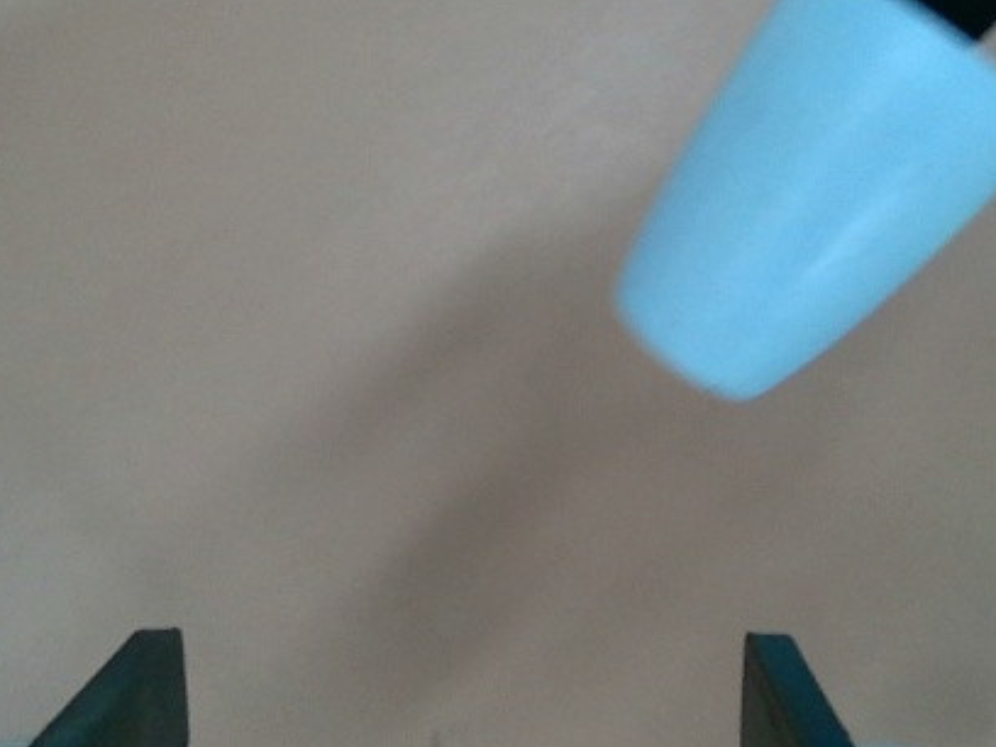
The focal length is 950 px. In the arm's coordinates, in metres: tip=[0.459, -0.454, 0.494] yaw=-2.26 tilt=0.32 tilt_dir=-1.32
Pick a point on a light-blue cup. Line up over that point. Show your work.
Light-blue cup: at (865, 128)
Spot straight below the gripper: (374, 546)
Error right in the image: about 0.136 m
Error up in the image: about 0.142 m
Image right, in the arm's axes = (cos(yaw), sin(yaw)) = (cos(-2.26), sin(-2.26)) = (-0.636, -0.772)
Image up, in the arm's axes = (-sin(yaw), cos(yaw)) = (0.772, -0.636)
Move = error right * image right + error up * image up = 0.136 * (-0.636, -0.772) + 0.142 * (0.772, -0.636) = (0.023, -0.195) m
Target = tip + move = (0.459, -0.454) + (0.023, -0.195) = (0.482, -0.649) m
Distance to move = sqrt(0.023^2 + (-0.195)^2) = 0.196 m
Lined up to begin with (within 0.02 m)? 0.196 >= 0.02, so no
